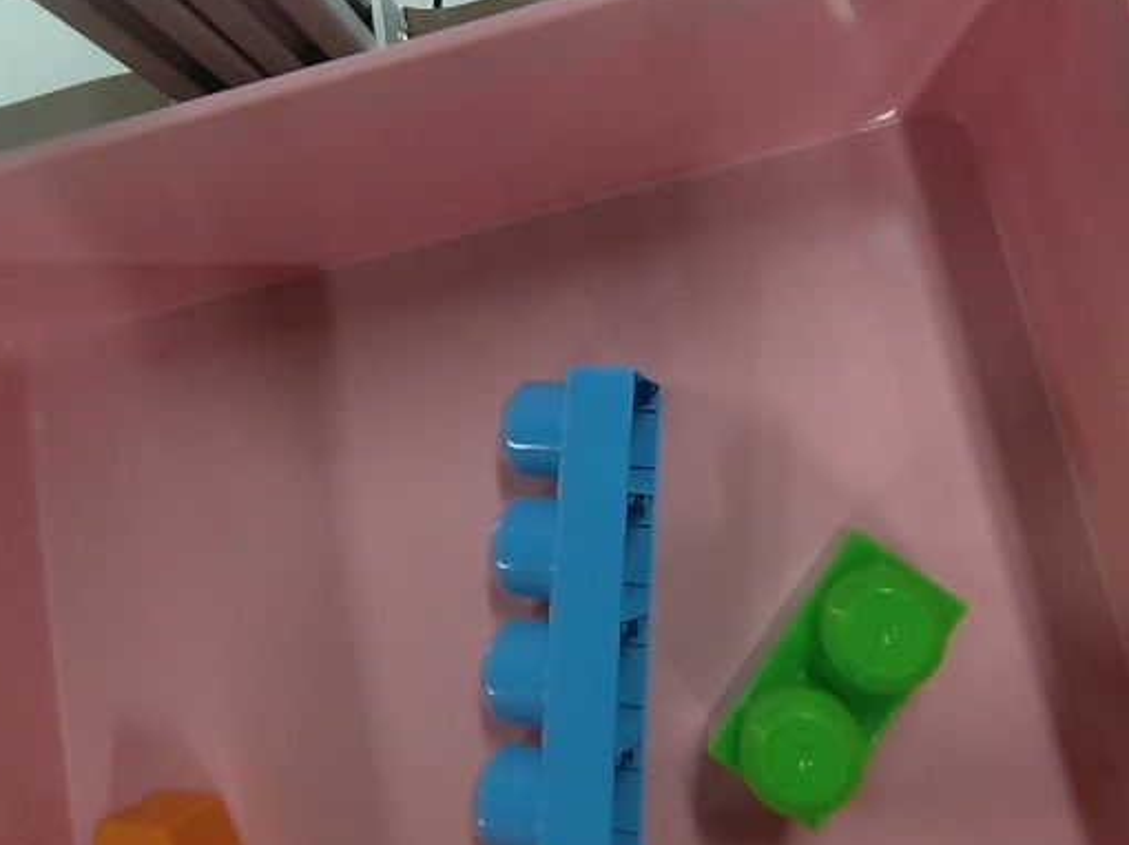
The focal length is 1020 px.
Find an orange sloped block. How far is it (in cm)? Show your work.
Location: (175, 828)
Edges: (96, 830), (233, 830)
Size in pixels = 233 − 96 = 137 px
Physical size ≈ 3.6 cm
Depth = focal length × physical size ÷ size in pixels = 1020 × 3.6 ÷ 137 = 26.8 cm
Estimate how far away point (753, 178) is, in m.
0.304
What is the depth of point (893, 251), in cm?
29.4
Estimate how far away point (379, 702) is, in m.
0.294
